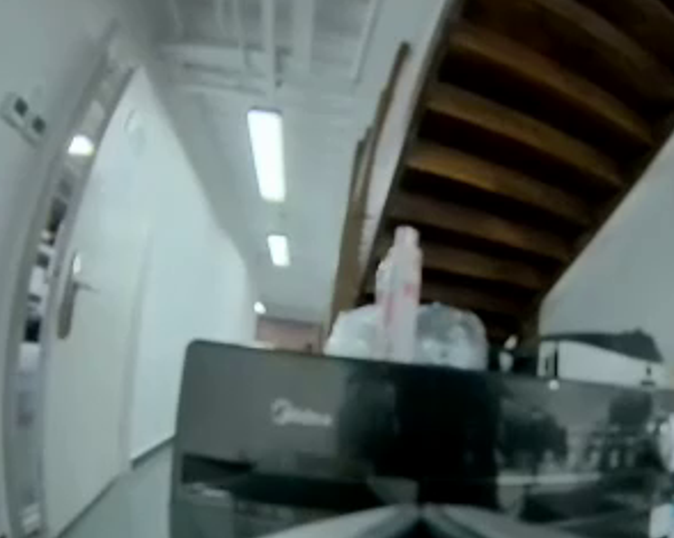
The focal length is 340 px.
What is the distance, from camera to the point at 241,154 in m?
3.02

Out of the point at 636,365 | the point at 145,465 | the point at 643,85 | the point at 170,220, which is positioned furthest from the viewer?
the point at 170,220

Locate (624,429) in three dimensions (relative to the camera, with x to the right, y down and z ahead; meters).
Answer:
(0.277, 0.149, 0.236)

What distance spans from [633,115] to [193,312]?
340.4cm

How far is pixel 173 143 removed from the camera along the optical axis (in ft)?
7.13

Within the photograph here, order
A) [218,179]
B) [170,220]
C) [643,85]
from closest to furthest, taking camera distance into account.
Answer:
[643,85] → [170,220] → [218,179]

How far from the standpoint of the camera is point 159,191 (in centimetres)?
209.8

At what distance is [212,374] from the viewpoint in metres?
0.27

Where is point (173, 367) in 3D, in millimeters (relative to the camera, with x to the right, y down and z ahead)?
(-1320, 729, 2629)

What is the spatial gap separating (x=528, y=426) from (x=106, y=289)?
185.9cm

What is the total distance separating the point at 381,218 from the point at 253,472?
1574 mm

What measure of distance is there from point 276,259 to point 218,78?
8.091 ft

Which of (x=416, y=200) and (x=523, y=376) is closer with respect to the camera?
(x=523, y=376)

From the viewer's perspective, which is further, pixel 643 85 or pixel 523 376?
pixel 643 85

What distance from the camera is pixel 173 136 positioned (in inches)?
84.32

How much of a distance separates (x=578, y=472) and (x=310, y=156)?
2.90m

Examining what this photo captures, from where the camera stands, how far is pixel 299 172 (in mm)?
3104

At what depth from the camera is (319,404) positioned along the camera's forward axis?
0.833 feet

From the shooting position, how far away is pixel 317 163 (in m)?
2.93

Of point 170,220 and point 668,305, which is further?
point 170,220

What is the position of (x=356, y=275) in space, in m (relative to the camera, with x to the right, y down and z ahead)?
(0.111, 0.038, 2.028)

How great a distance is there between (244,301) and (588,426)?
418.8 centimetres

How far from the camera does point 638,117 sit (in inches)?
50.70
